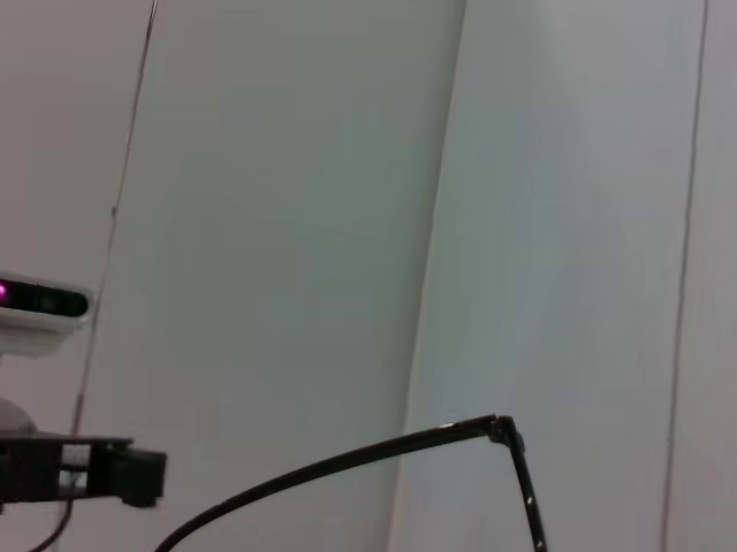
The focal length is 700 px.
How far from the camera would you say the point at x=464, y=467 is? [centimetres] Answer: Approximately 75.8 cm
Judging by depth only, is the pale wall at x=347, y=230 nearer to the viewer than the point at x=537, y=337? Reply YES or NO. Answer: NO
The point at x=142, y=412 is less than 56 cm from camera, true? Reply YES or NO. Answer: NO
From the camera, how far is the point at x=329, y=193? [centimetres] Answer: Approximately 83.7 cm
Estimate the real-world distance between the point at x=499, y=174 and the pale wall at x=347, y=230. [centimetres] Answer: Approximately 19.4 cm
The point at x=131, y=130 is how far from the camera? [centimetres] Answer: Approximately 74.7 cm
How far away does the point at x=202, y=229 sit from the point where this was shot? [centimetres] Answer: Approximately 77.4 cm
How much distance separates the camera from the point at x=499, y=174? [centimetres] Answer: Approximately 78.2 cm
